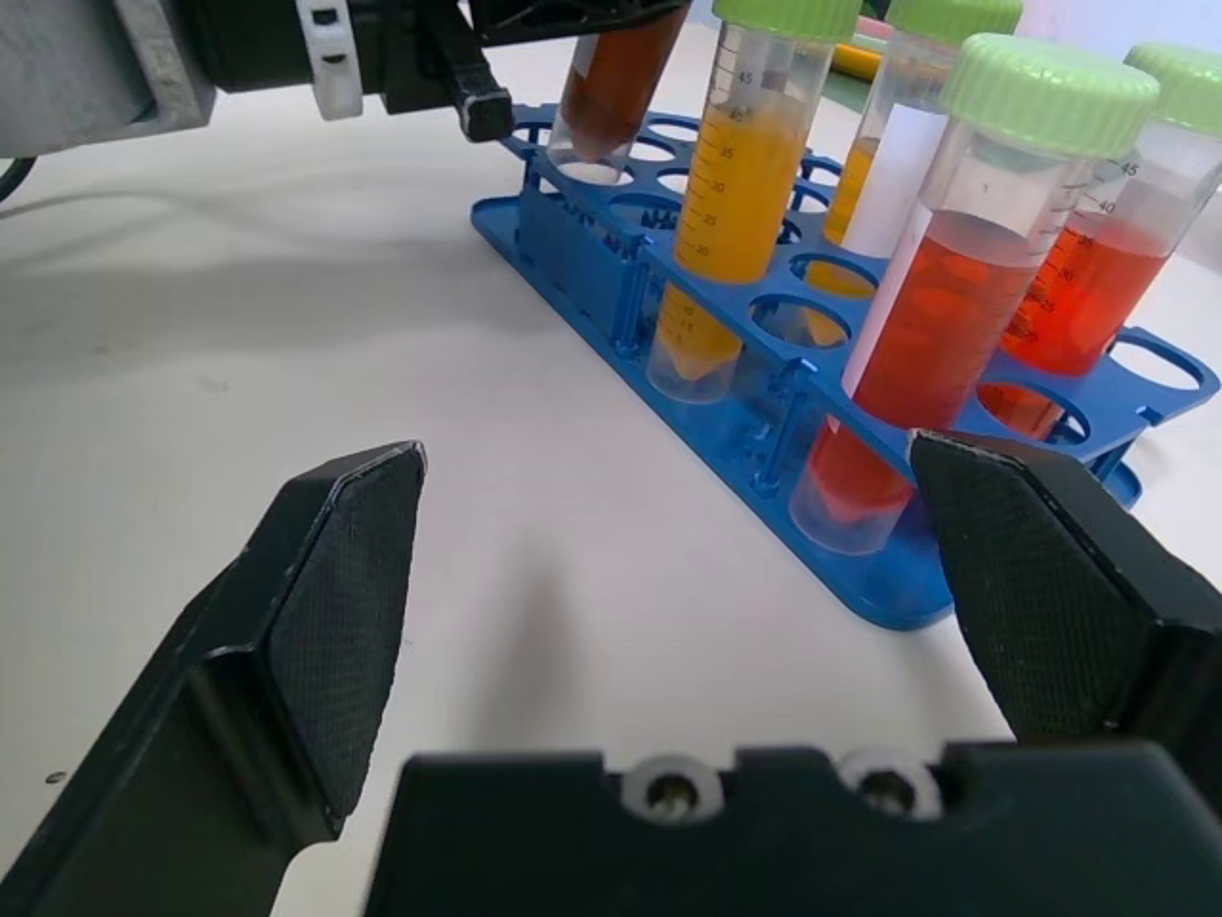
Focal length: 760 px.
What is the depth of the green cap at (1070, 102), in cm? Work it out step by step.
True size ≈ 3.2 cm
Edges: (958, 65), (1141, 126)
Size in the image = √((1141 − 958)² + (126 − 65)²) = 193 px
Distance = focal length × true size ÷ size in the image = 760 × 3.2 ÷ 193 = 12.6 cm
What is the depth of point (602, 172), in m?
0.271
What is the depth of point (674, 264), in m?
0.217
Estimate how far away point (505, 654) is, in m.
0.160
